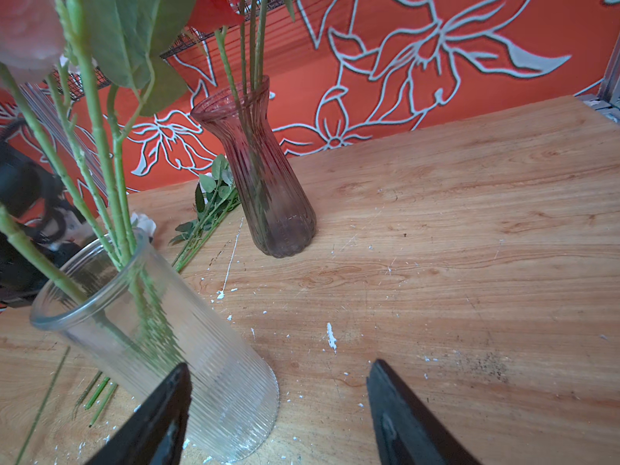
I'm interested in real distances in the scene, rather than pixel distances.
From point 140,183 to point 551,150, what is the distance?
0.953 m

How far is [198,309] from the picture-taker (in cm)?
17.8

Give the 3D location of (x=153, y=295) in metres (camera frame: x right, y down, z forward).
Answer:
(-0.092, 0.035, 0.144)

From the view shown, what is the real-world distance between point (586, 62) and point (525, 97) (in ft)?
0.260

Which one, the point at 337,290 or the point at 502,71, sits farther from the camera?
the point at 502,71

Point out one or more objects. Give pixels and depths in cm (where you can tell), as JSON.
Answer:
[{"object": "dark purple vase", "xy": [264, 181], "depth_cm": 32.7}, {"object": "clear ribbed vase", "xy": [167, 342]}]

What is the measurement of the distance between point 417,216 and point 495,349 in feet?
0.578

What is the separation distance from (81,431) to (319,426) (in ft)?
0.927

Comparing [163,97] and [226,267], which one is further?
[226,267]

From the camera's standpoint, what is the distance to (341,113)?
56.9 centimetres

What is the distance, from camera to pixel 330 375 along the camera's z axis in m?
0.264

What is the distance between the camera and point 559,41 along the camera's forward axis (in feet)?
1.505

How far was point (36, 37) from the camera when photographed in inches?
3.71

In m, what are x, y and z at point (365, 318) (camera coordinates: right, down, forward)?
(0.058, 0.087, 0.297)

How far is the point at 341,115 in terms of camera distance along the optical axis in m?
0.571

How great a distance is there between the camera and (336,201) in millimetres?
455

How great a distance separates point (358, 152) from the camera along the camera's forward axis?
548 millimetres

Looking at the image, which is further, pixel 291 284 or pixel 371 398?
pixel 291 284
